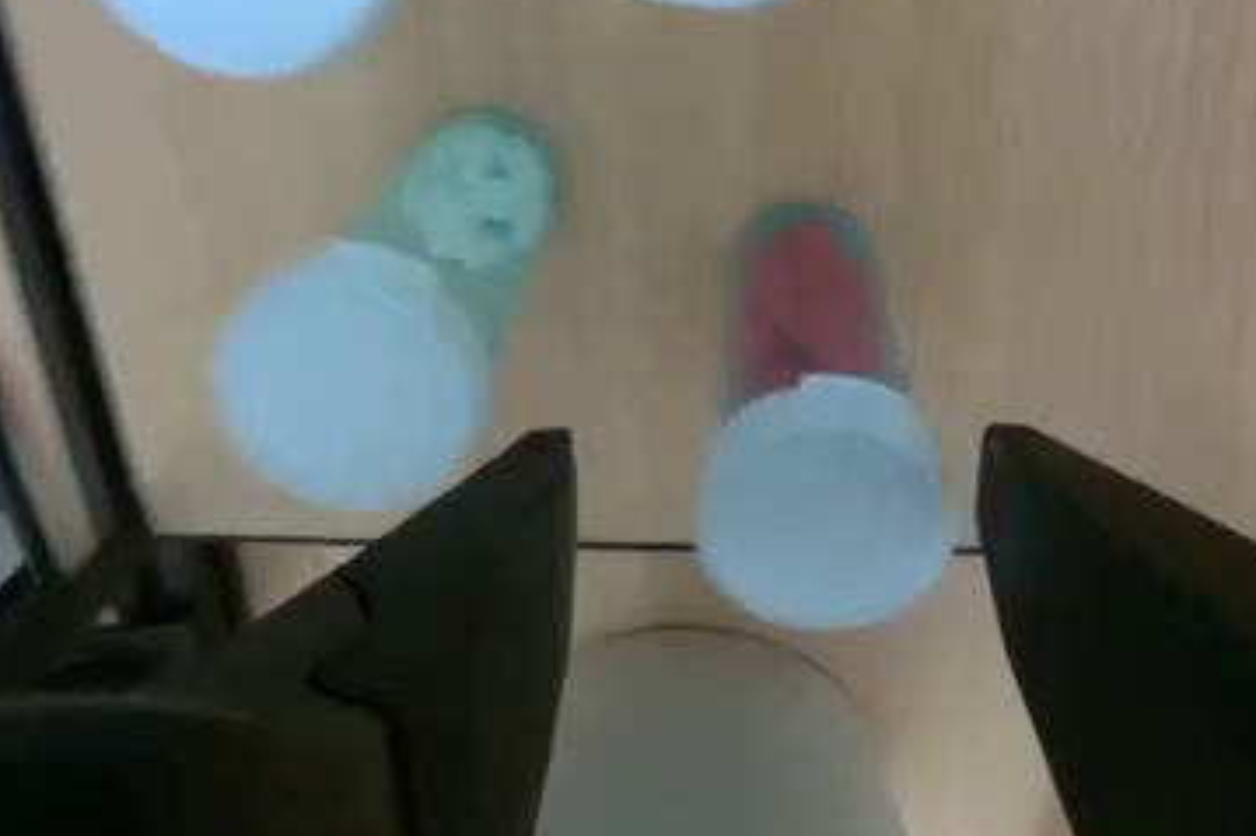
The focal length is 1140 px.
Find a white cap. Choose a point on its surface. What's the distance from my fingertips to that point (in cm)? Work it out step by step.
Where the fingertips would meet: at (777, 482), depth ≈ 11.0 cm
White cap: at (827, 533), depth ≈ 11.5 cm
Ahead = object depth - fingertip depth = 11.5 - 11.0 = 0.5 cm
Right of the fingertips ≈ 0.6 cm
Down from the fingertips ≈ 0.6 cm
Distance = √(ahead² + right² + down²) = √(0.5² + 0.6² + 0.6²) = 1.0 cm
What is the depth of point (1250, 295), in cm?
16.5
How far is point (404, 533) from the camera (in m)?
0.082
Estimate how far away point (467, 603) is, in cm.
7.1
